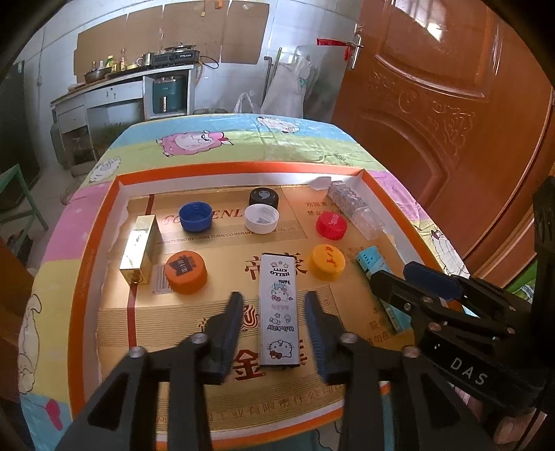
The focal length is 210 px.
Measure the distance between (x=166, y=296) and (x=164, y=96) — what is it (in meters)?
1.614

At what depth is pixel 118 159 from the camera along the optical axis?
0.253 metres

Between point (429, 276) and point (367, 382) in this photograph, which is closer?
point (367, 382)

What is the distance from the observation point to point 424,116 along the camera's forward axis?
0.433 metres

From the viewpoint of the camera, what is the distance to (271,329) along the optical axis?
4.80 inches

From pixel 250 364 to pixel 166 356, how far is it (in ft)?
0.222

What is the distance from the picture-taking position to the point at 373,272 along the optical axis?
168 mm

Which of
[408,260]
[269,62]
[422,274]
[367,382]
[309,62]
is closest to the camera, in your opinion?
[367,382]

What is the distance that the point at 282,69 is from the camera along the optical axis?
1.099 m

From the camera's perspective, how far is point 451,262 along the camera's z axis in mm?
221

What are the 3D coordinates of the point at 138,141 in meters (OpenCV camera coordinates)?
(-0.253, -0.187, 0.300)

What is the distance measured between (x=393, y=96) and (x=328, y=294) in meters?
0.745

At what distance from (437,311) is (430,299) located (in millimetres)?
14

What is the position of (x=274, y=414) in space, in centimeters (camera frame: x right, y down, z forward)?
(-0.1, 10.4, 9.8)

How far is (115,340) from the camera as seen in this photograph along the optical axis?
0.102 m

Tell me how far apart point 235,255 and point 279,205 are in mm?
81

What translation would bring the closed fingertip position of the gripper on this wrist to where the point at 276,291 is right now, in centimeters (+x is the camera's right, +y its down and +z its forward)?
(0.1, -0.3, 0.6)

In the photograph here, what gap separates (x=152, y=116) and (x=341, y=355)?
1.725 meters

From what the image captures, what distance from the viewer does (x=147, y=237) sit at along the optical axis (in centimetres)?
14.3

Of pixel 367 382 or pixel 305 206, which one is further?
pixel 305 206

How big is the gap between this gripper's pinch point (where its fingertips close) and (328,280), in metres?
0.055

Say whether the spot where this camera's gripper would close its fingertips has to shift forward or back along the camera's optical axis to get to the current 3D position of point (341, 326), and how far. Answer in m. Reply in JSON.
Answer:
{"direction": "back", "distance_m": 0.043}

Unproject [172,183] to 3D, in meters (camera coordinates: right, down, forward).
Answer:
(-0.109, -0.063, 0.200)

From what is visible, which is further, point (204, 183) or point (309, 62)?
point (309, 62)

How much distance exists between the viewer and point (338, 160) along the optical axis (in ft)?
1.118

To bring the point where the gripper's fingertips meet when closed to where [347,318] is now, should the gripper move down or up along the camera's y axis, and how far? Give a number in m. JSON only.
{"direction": "down", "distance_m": 0.022}

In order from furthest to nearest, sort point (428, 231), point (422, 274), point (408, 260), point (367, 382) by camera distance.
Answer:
point (428, 231) → point (408, 260) → point (422, 274) → point (367, 382)
